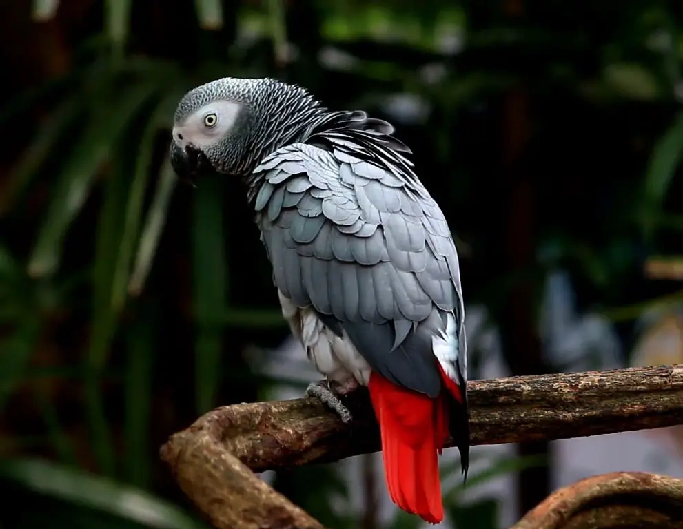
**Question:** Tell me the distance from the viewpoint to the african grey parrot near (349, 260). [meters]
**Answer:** The african grey parrot near (349, 260) has a depth from the camera of 0.757 meters.

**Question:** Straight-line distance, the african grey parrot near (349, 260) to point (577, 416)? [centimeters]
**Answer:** The african grey parrot near (349, 260) and point (577, 416) are 17.3 centimeters apart.

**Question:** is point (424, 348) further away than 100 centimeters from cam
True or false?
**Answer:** false

